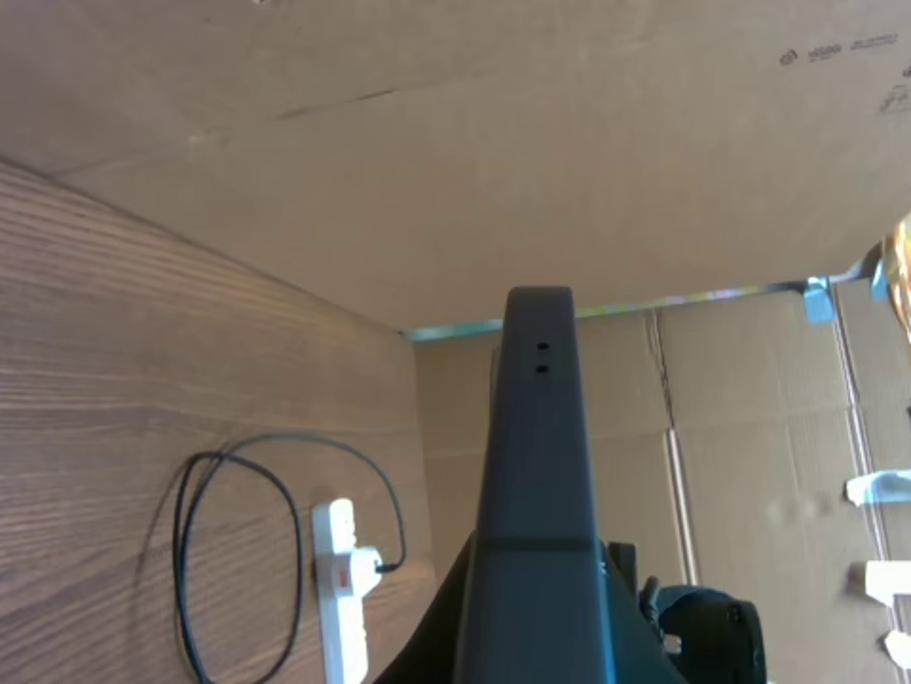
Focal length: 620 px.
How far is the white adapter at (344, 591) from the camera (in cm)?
70.2
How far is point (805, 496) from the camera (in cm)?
99.9
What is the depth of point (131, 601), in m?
0.438
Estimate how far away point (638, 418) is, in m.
1.057
